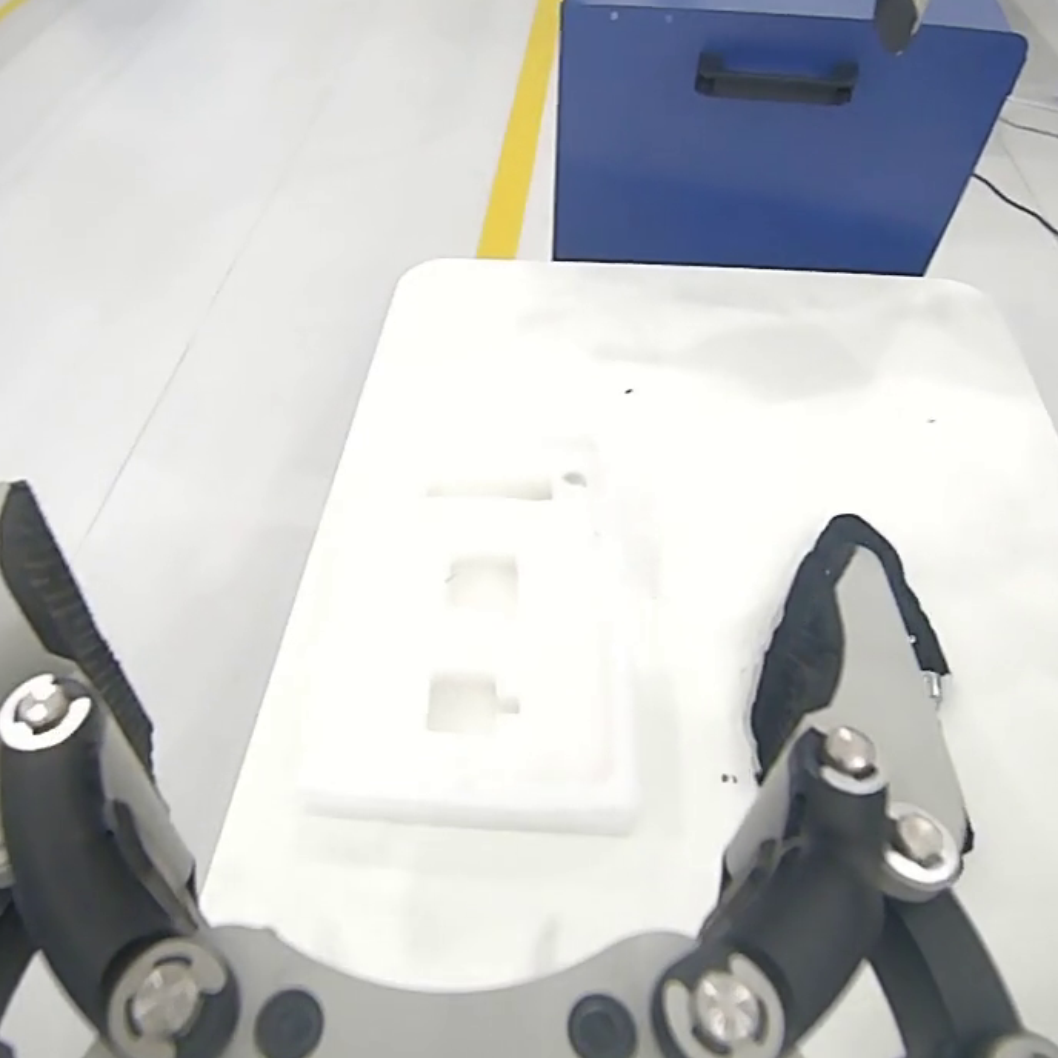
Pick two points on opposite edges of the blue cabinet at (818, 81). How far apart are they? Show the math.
Actual size ≈ 40.9 cm
Edge pixels: (559, 69), (1012, 90)
Size in pixels = √((1012 − 559)² + (90 − 69)²) = 453 px
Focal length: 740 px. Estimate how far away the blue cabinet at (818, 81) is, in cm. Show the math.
Depth = focal length × actual size / size in pixels = 740 × 40.9 / 453 = 66.8 cm
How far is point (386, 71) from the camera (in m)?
2.465
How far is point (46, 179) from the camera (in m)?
2.222
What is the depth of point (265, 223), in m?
1.965
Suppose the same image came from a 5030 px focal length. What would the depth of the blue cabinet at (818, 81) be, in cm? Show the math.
Depth = focal length × actual size / size in pixels = 5030 × 40.9 / 453 = 454.1 cm
